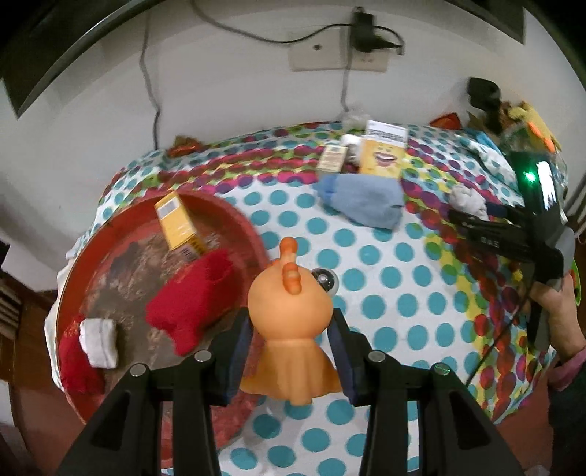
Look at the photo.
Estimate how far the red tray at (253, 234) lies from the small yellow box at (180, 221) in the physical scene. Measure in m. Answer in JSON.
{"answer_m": 0.080}
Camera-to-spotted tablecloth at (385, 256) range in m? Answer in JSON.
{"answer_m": 0.226}
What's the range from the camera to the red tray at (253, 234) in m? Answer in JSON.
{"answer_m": 0.209}
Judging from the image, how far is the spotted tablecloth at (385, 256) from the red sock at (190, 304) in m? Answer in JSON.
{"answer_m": 0.195}
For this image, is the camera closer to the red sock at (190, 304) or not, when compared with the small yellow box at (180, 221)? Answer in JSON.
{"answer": true}
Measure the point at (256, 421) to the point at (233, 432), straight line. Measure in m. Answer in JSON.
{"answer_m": 0.039}
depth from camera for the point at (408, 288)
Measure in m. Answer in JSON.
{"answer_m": 0.203}
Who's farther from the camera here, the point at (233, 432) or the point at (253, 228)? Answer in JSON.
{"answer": "point at (253, 228)"}
